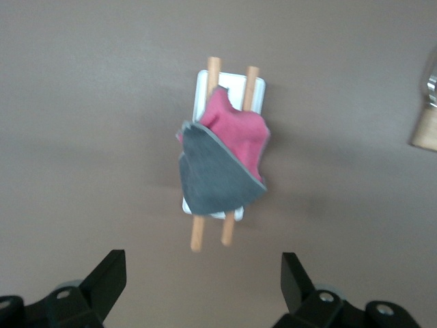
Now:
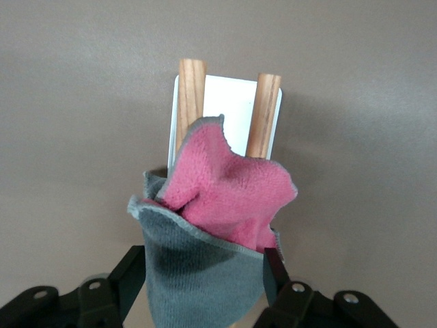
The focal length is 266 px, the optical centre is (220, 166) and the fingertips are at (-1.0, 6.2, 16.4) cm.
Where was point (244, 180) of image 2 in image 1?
[240, 115]
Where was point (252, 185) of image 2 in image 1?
[244, 119]
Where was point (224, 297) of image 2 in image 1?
[227, 185]
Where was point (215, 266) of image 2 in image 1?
[224, 162]
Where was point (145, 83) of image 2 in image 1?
[179, 77]
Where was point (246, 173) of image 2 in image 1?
[238, 113]
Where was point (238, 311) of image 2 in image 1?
[236, 202]
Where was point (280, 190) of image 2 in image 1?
[259, 126]
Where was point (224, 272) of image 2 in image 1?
[228, 169]
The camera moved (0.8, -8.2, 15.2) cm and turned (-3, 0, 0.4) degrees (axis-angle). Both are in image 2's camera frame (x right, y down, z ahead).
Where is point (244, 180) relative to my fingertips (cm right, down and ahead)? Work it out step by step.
Same point in image 1: (240, 115)
Lens distortion: small
Without the rotation = (240, 115) rotated by (3, 0, -0.4) degrees = (240, 100)
Shift in y = 100 − 180 = -80 px
Pixels from centre = 100 − 166 = -66 px
Depth = (focal length × move down − pixels from centre × move ahead) / shift = (266 × (-8.2) − (-66) × 15.2) / (-80) = (-2181.2 − (-1003.2)) / (-80) = -1178 / (-80) = 14.7 cm
Right of the camera = (x − centre x) × depth / focal length = (244 − 220) × 14.7 / 266 = 1.3 cm
Down from the camera = (y − centre y) × depth / focal length = (180 − 166) × 14.7 / 266 = 0.8 cm
Offset = (right, down, depth) − fingertips = (1.3, 0.8, 14.7) − (-1.0, 6.2, 16.4) = (2.3, -5.4, -1.7) cm
Between the fingers? no
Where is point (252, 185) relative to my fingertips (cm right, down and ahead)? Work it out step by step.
Same point in image 1: (244, 119)
Lens distortion: small
Without the rotation = (244, 119) rotated by (3, 0, -0.4) degrees = (244, 104)
Shift in y = 104 − 185 = -81 px
Pixels from centre = 104 − 166 = -62 px
Depth = (focal length × move down − pixels from centre × move ahead) / shift = (266 × (-8.2) − (-62) × 15.2) / (-81) = (-2181.2 − (-942.4)) / (-81) = -1238.8 / (-81) = 15.3 cm
Right of the camera = (x − centre x) × depth / focal length = (252 − 220) × 15.3 / 266 = 1.8 cm
Down from the camera = (y − centre y) × depth / focal length = (185 − 166) × 15.3 / 266 = 1.1 cm
Offset = (right, down, depth) − fingertips = (1.8, 1.1, 15.3) − (-1.0, 6.2, 16.4) = (2.8, -5.1, -1.1) cm
Between the fingers? no
